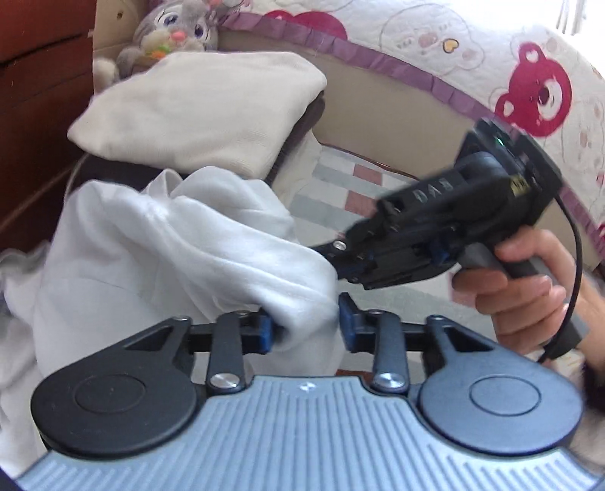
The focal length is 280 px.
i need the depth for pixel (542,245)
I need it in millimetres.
Pixel (542,245) sits 151 millimetres from the camera.

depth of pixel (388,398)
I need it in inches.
Pixel (388,398) is at a depth of 2.2 inches.

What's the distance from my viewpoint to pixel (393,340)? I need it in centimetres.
Relative to the camera, pixel (393,340) sits at a depth of 8.1 centimetres.

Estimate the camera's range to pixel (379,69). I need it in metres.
The range from the camera to pixel (379,69) is 0.553 metres.

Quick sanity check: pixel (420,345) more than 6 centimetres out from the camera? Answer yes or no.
Yes

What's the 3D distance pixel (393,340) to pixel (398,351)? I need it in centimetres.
Pixel (393,340) and pixel (398,351) are 0.6 centimetres apart.

